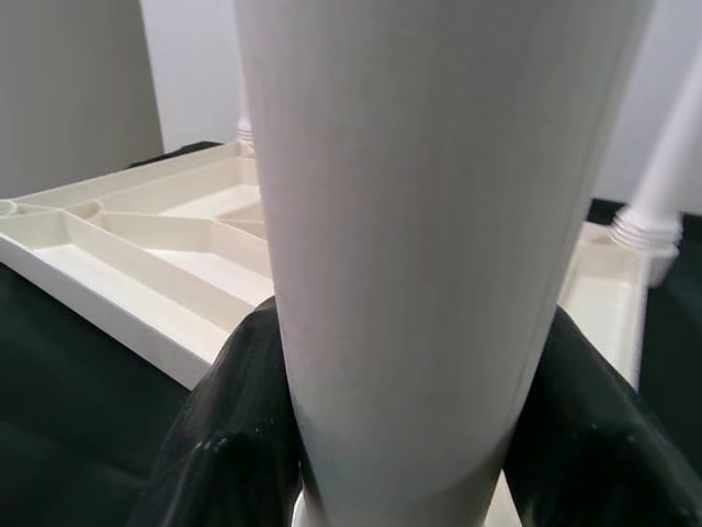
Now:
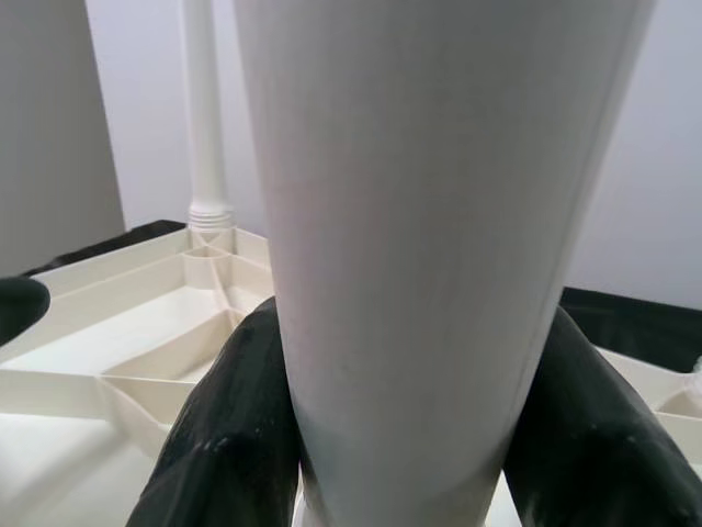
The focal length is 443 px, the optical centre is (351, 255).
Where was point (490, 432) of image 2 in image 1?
on the gripper
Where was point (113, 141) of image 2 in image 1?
[153, 74]
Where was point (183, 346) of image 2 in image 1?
[257, 211]
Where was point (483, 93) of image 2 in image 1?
out of view
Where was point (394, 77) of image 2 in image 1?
out of view
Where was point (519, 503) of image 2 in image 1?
on the gripper
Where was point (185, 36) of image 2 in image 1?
out of view
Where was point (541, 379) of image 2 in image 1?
on the gripper
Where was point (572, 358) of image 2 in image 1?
on the gripper
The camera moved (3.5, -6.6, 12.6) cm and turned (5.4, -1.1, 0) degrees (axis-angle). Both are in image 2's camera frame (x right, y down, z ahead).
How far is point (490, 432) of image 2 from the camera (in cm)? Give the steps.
Same point in image 1: it moves with the camera, so can't triangulate
Depth by eye ≈ 5.9 cm
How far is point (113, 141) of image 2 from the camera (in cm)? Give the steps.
Same point in image 1: (153, 74)
Lens distortion: small
Corrected for the turn = (153, 74) rotated by (-5.4, 1.1, 0) degrees = (169, 122)
Parallax in x = 169 - 113 = 56 px
Pixels from centre = 169 - 351 = -182 px
Depth = (focal length * move right - pixels from centre * move ahead) / parallax = (443 * 3.5 - (-182) * 12.6) / 56 = (1550.5 - (-2293.2)) / 56 = 3843.7 / 56 = 68.6 cm
